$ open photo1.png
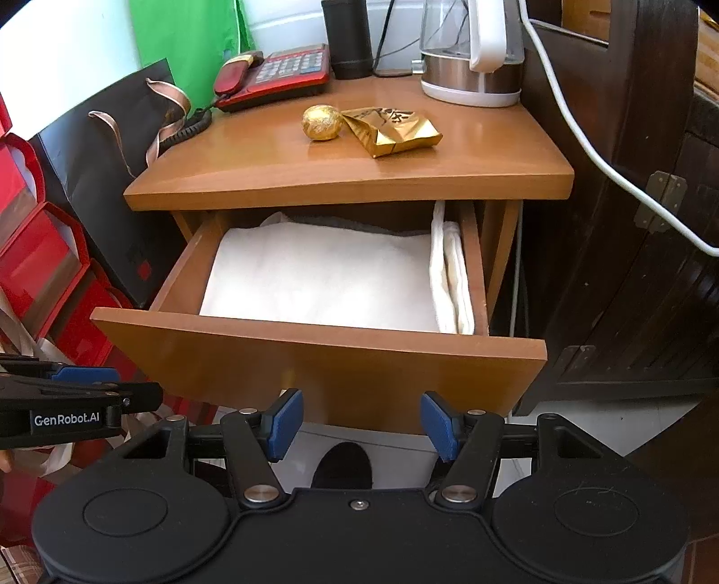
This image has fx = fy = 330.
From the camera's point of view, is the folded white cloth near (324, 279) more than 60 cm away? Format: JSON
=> {"estimate": false}
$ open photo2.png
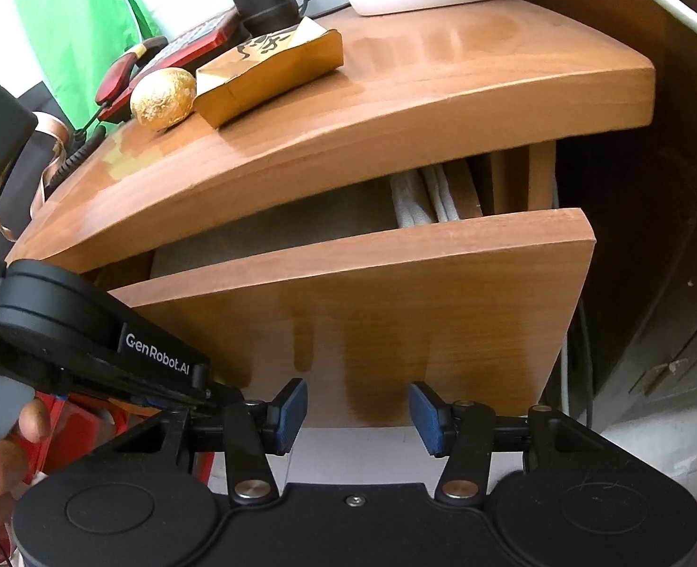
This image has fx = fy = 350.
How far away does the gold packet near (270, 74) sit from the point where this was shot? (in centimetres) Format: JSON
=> {"estimate_cm": 10.5}
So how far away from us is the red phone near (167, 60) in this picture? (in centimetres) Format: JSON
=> {"estimate_cm": 27.3}
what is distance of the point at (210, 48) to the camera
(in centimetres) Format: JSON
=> {"estimate_cm": 27.1}
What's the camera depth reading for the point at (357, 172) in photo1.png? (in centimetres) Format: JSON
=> {"estimate_cm": 25.1}
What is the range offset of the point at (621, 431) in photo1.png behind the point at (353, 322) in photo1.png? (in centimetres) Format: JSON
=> {"estimate_cm": 15.1}
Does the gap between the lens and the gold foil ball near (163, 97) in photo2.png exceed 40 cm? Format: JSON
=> {"estimate": false}
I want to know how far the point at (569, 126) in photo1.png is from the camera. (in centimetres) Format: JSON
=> {"estimate_cm": 21.0}
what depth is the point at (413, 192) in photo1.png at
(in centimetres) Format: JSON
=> {"estimate_cm": 25.3}
